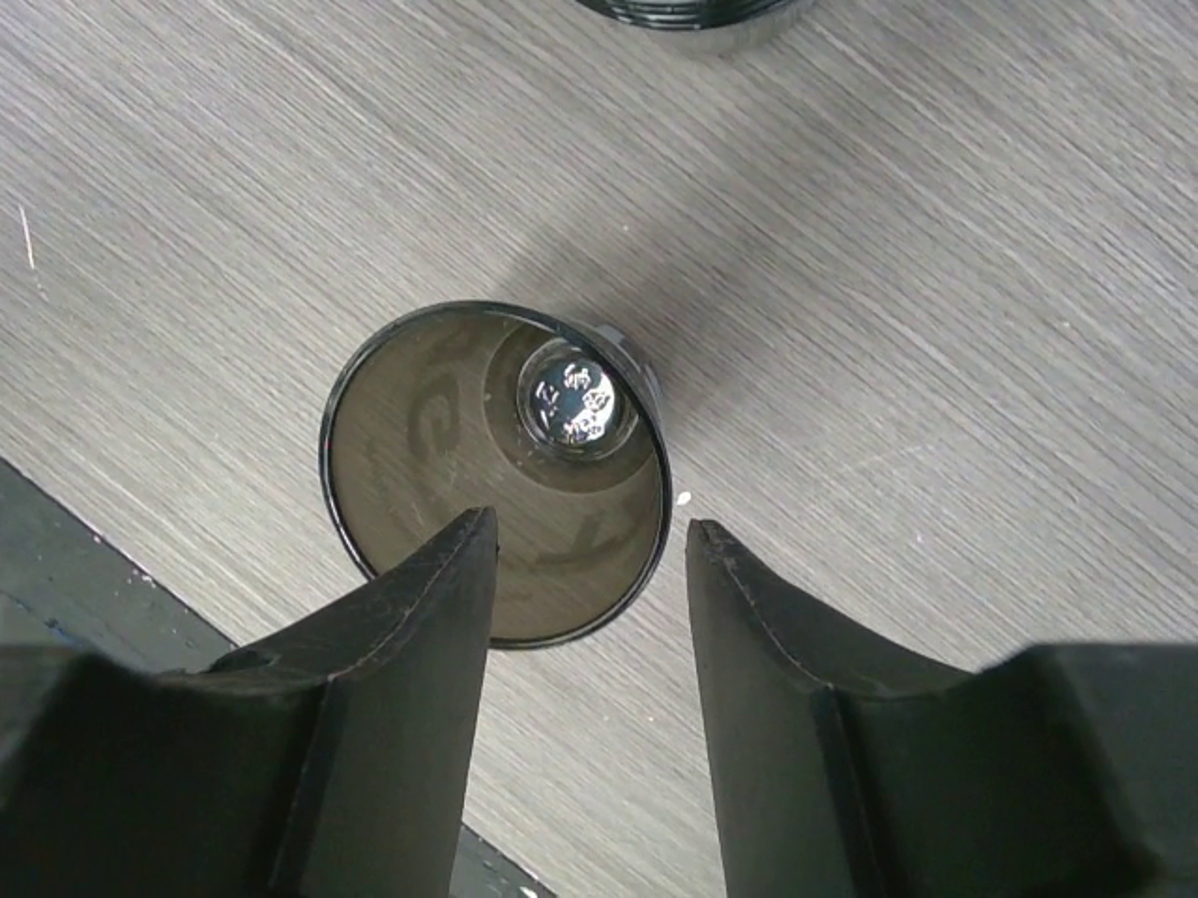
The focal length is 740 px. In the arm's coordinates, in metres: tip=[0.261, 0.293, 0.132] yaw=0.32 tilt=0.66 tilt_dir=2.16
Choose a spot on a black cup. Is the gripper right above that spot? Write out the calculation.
Black cup: pixel (513, 410)
Going straight down, the gripper lands at: (661, 420)
Offset right in the image ≈ -0.051 m
Offset up in the image ≈ 0.003 m
Image right, in the arm's axes = (cos(yaw), sin(yaw)) = (cos(0.32), sin(0.32)) = (0.949, 0.315)
Image up, in the arm's axes = (-sin(yaw), cos(yaw)) = (-0.315, 0.949)
Move = offset right × image right + offset up × image up = -0.051 × (0.949, 0.315) + 0.003 × (-0.315, 0.949) = (-0.049, -0.013) m
Target = tip + move = (0.261, 0.293) + (-0.049, -0.013) = (0.212, 0.280) m
Length of the move = √((-0.049)² + (-0.013)²) = 0.051 m
Lined up (within 0.02 m)? 0.051 ≥ 0.02, so no
